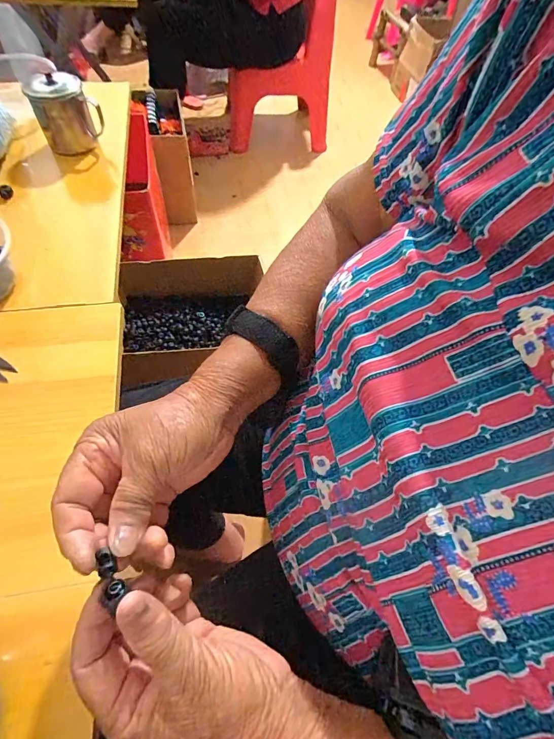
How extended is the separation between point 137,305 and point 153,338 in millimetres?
118

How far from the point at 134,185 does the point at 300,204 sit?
0.782 metres

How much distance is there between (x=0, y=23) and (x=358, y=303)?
1.678 meters

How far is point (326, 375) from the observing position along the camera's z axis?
245mm

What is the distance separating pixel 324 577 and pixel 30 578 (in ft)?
0.770

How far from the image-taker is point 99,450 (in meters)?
0.226

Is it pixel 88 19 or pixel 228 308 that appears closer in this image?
pixel 228 308

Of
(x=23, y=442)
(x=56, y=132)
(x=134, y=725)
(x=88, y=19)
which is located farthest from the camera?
(x=88, y=19)

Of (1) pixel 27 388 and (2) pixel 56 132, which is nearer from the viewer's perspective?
(1) pixel 27 388

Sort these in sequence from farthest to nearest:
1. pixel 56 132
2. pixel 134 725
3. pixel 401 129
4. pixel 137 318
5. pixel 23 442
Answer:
pixel 137 318 > pixel 56 132 > pixel 23 442 > pixel 401 129 > pixel 134 725

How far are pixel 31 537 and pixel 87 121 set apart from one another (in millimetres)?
599

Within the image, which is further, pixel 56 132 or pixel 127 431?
pixel 56 132

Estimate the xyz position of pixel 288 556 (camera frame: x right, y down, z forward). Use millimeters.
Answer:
(9, 146, 293)

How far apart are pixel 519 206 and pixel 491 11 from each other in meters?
0.096

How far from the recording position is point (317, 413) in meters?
0.269

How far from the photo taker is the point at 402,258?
0.649 feet

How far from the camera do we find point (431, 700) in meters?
0.168

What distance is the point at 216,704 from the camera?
0.186 metres

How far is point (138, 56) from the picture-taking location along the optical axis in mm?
2018

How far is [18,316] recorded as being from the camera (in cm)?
42.6

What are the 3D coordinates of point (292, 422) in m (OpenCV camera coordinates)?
(0.013, 0.043, 0.307)

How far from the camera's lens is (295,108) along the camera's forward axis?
68.87 inches

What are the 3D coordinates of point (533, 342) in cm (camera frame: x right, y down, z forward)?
(9.6, -1.0, 14.0)
